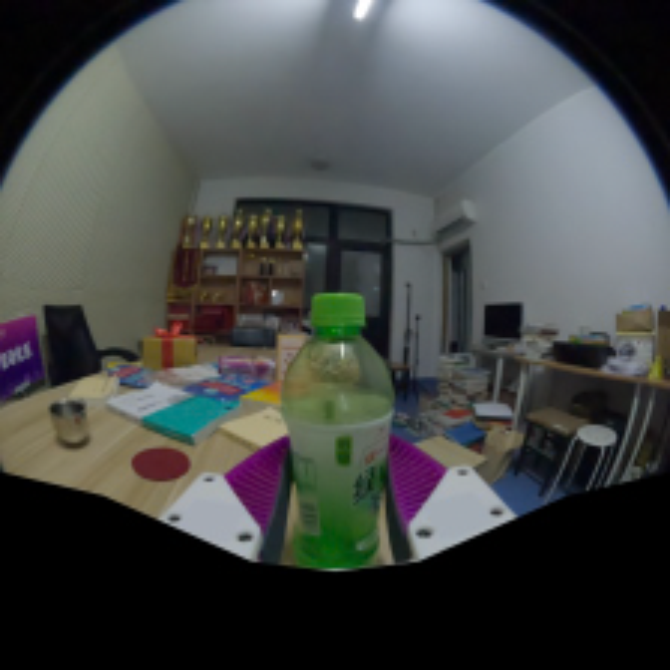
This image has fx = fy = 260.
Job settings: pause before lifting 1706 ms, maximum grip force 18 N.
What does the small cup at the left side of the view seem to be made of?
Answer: Shiny metal
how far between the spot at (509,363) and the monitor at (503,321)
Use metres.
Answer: 0.52 m
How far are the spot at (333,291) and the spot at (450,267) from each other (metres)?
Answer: 1.88 m
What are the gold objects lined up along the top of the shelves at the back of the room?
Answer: A row of trophies
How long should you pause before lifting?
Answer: You should pause for 1706 ms before lifting.
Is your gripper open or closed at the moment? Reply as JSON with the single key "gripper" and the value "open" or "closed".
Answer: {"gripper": "open"}
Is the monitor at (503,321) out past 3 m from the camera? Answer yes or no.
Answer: no
